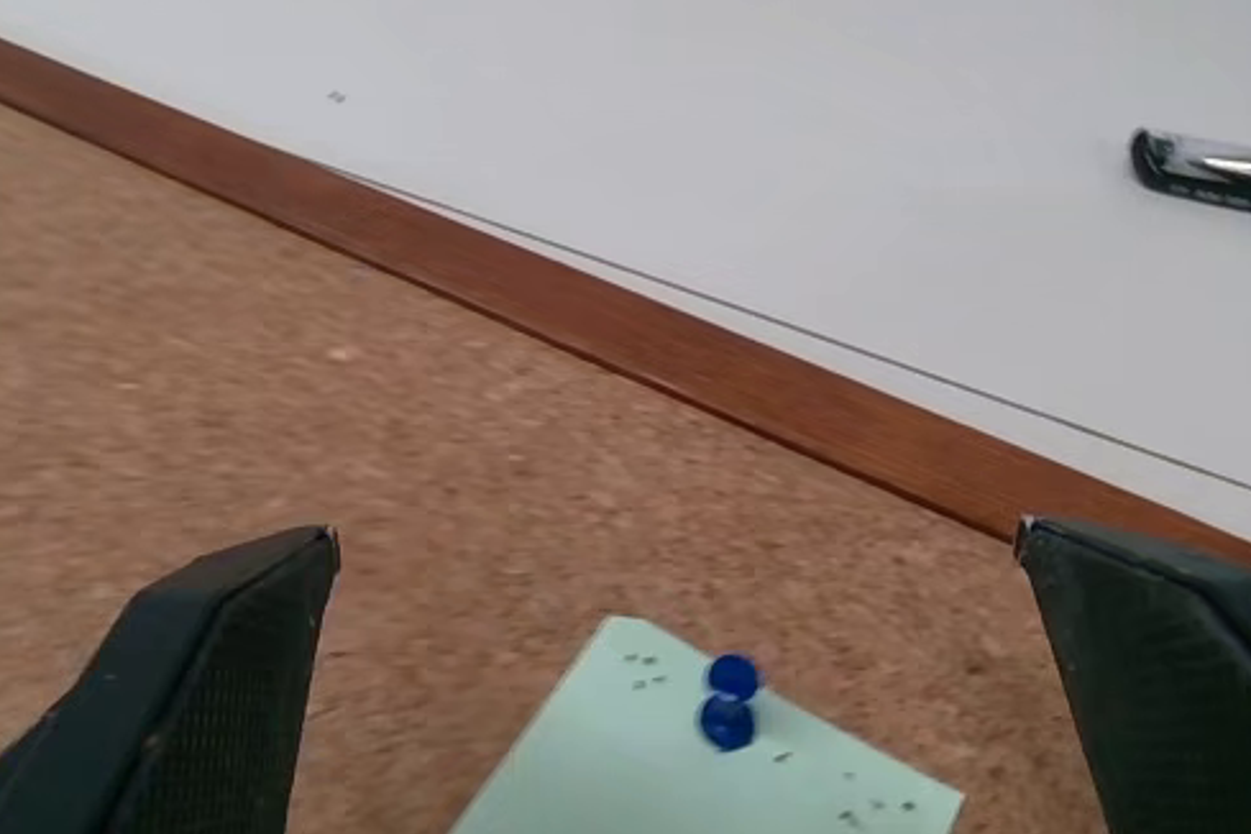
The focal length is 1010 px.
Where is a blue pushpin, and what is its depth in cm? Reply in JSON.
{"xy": [725, 715], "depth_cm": 12.8}
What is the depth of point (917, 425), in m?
0.161
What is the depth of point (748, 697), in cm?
13.1
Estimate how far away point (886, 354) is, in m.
0.191
